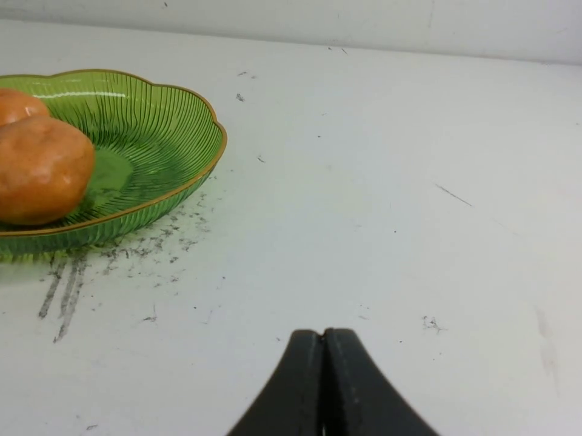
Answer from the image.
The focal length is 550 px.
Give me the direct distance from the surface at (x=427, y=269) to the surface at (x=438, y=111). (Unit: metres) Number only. 0.259
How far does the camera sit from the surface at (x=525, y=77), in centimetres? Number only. 66.1
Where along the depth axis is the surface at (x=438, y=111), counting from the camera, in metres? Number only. 0.569
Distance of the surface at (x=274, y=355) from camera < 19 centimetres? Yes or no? no
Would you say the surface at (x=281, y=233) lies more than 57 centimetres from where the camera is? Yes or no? no
